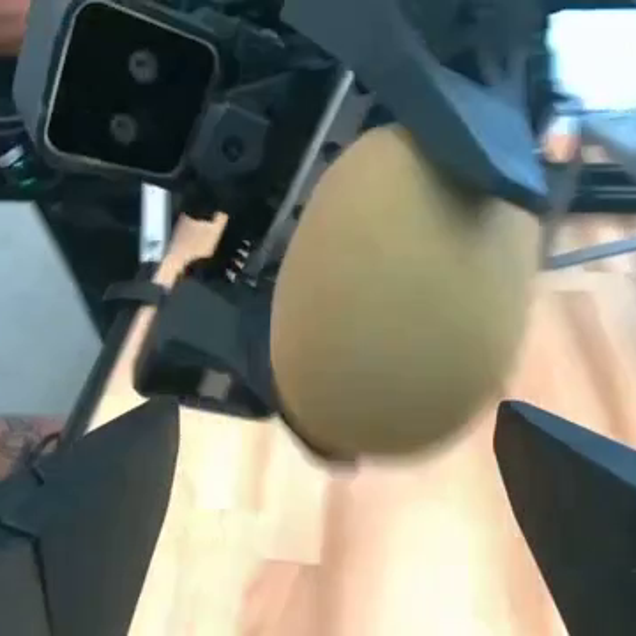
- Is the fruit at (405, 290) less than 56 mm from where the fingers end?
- Yes.
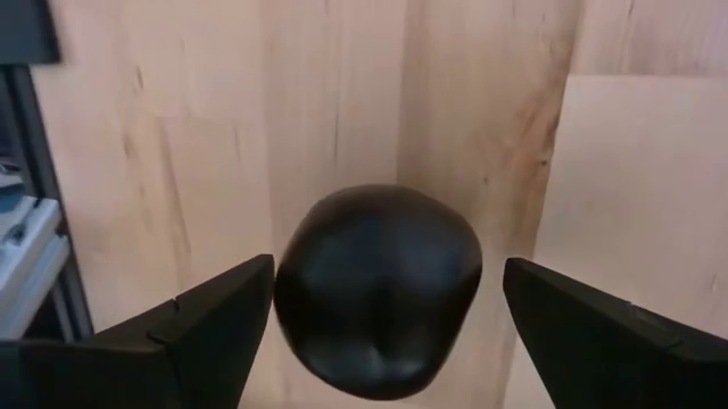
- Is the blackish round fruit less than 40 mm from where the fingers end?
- Yes.
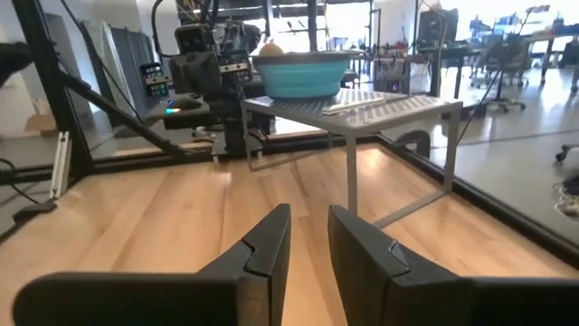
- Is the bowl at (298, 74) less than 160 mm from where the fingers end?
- No.
